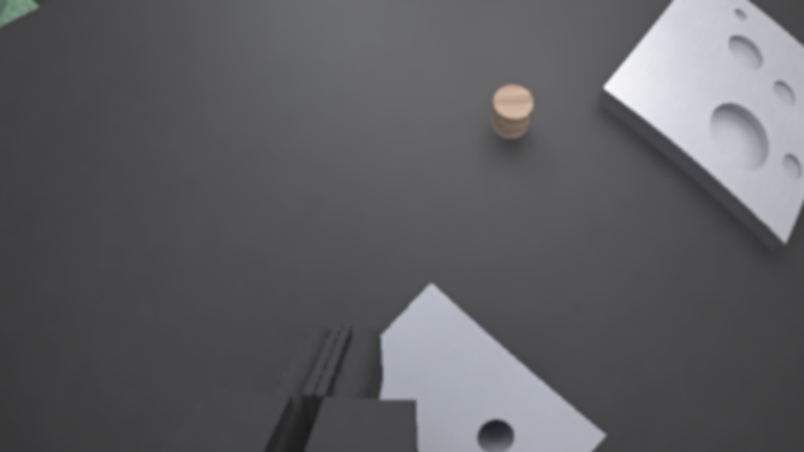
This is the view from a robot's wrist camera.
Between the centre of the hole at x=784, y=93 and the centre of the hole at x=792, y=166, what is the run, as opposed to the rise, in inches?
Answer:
2 inches
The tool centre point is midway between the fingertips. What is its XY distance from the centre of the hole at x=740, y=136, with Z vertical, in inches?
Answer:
9 inches
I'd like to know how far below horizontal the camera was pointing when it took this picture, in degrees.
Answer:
73 degrees
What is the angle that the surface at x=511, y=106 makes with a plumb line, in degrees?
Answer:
89 degrees
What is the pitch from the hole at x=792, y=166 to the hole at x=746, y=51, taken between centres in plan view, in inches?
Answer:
3 inches
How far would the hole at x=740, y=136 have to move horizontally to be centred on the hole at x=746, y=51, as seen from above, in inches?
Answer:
3 inches
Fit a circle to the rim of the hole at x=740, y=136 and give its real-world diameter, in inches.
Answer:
2 inches
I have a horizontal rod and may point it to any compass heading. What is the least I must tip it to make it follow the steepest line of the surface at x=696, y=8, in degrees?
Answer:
0 degrees
